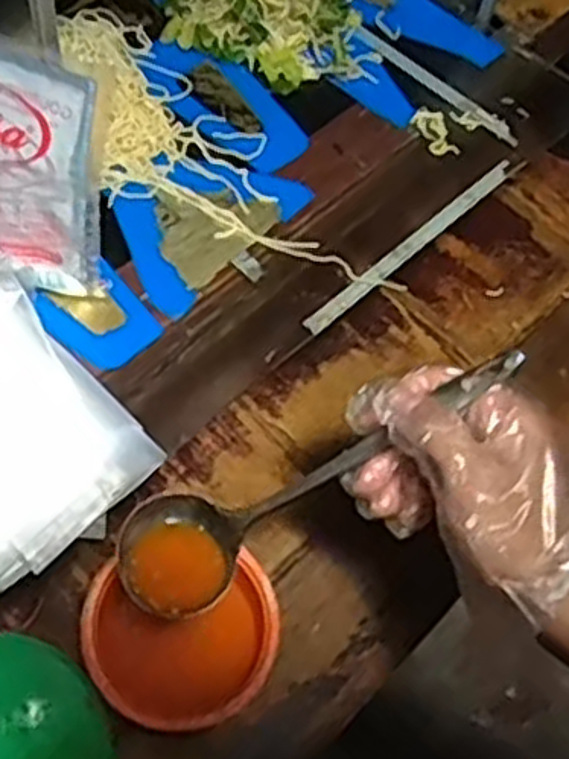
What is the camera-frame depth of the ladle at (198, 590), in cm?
47.8
